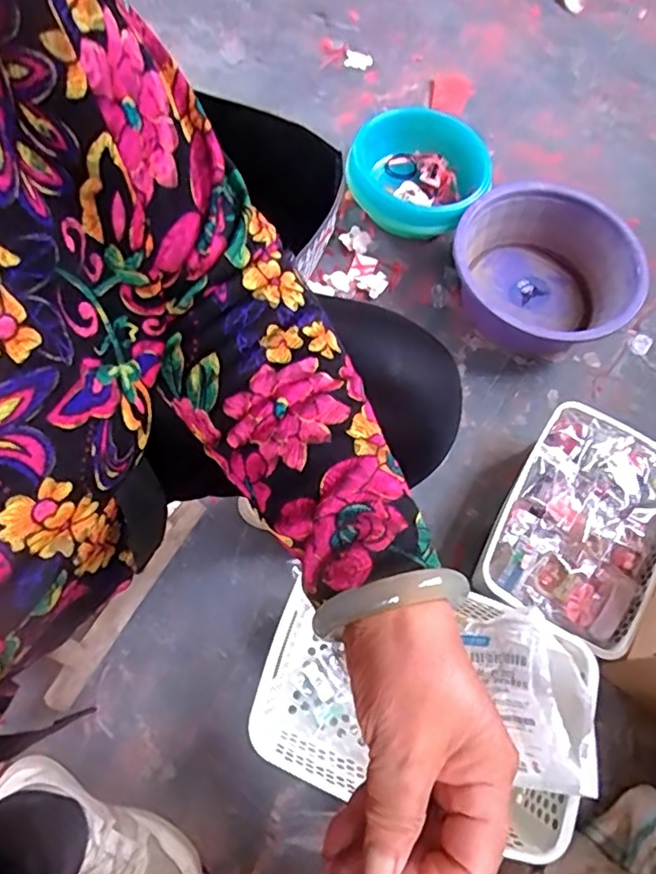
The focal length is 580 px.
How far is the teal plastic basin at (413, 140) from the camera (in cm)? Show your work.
Opposite edges: (344, 172), (492, 172)
True size: about 25.3 cm
Apparent size = 492 - 344 = 148 px
Depth = focal length * true size / apparent size = 580 * 25.3 / 148 = 99.1 cm
